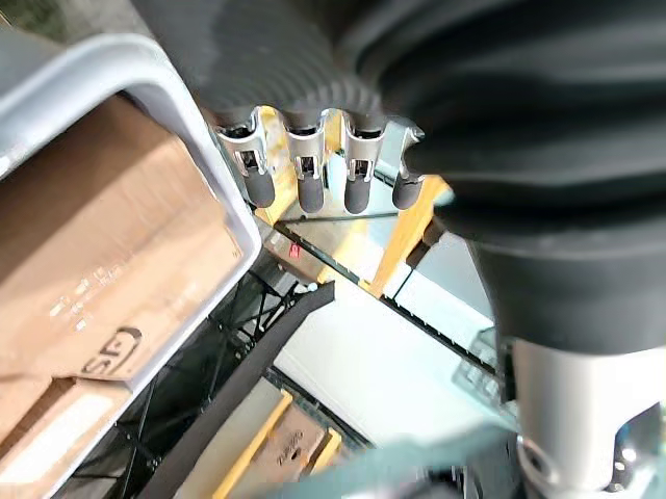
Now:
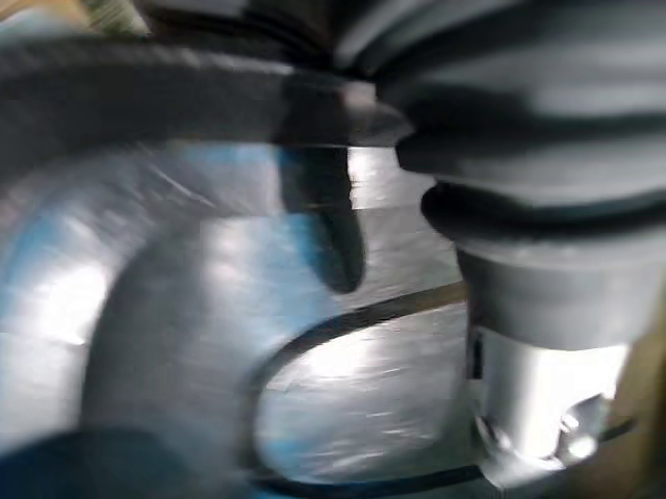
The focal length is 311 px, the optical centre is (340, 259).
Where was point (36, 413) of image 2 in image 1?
out of view
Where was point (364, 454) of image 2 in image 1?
out of view
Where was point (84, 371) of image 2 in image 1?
out of view
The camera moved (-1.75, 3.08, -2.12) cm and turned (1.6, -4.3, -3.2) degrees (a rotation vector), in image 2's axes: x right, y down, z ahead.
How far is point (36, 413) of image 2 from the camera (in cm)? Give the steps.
Same point in image 1: out of view, so can't triangulate
Estimated depth ≈ 13.3 cm
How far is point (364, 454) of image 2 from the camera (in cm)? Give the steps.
Same point in image 1: out of view, so can't triangulate
Estimated depth ≈ 18.9 cm
